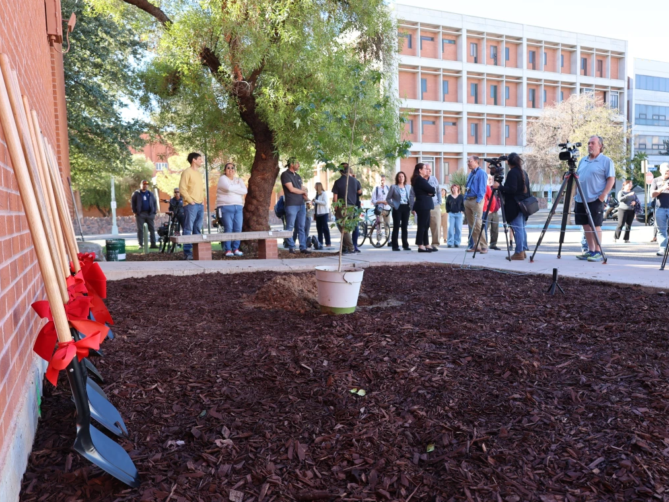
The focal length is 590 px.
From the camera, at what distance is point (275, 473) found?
2494 mm

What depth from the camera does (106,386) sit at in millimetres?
3614

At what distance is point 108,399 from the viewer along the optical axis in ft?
10.8

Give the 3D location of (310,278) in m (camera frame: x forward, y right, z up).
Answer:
(7.17, -0.29, -0.33)

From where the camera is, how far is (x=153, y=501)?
2269mm

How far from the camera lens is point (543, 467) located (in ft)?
8.17

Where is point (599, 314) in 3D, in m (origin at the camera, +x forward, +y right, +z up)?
(5.29, 2.39, -0.57)

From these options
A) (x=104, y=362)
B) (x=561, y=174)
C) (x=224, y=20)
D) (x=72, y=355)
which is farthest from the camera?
(x=561, y=174)

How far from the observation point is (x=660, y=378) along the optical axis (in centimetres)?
350

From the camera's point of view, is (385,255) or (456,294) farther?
(385,255)

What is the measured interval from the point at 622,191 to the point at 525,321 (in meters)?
12.4

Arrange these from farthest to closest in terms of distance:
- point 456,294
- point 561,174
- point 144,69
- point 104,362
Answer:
point 561,174 > point 144,69 > point 456,294 > point 104,362

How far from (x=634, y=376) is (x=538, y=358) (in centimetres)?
61

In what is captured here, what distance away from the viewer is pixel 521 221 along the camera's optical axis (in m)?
10.2

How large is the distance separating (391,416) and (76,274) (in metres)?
2.00

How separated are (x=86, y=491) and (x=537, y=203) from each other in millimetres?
9261

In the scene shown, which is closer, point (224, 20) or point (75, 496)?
point (75, 496)

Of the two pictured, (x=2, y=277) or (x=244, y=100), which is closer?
(x=2, y=277)

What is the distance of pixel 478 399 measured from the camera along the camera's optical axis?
3.26 meters

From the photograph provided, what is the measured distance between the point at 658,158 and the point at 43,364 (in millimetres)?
70467

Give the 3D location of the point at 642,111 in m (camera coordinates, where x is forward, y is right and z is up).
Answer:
(61.70, 32.41, 14.67)

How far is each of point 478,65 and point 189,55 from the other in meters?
44.8

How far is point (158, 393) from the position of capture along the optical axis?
3500mm
